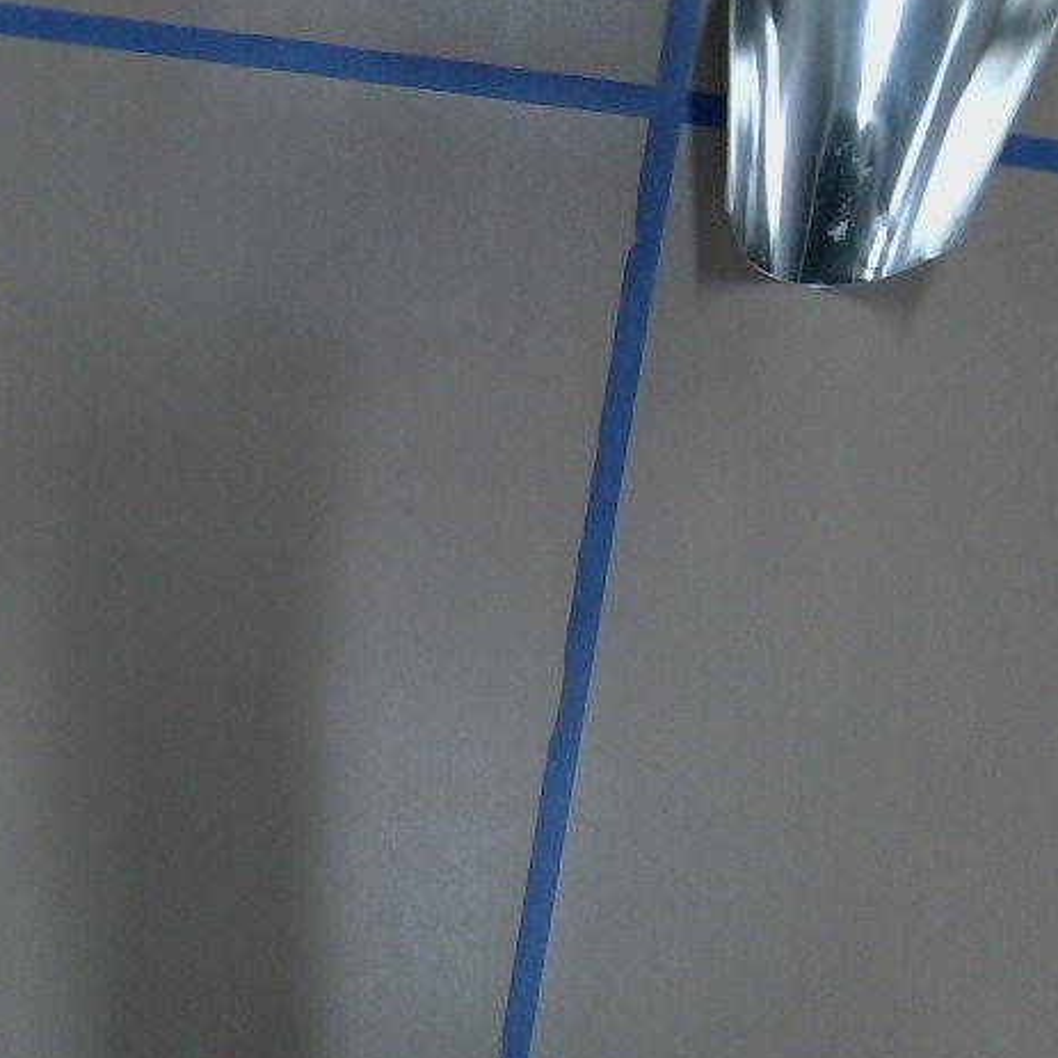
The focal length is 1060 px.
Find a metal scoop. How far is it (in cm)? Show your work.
Position in the image: (871, 99)
Edge pixels: (730, 138), (1004, 138)
Size in the image = 1004 - 730 = 274 px
Physical size ~ 7.6 cm
Distance from the camera = focal length * physical size / size in the image = 1060 * 7.6 / 274 = 29.4 cm
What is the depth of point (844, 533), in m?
0.338
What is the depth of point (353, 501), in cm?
34.4
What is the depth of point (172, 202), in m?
0.339
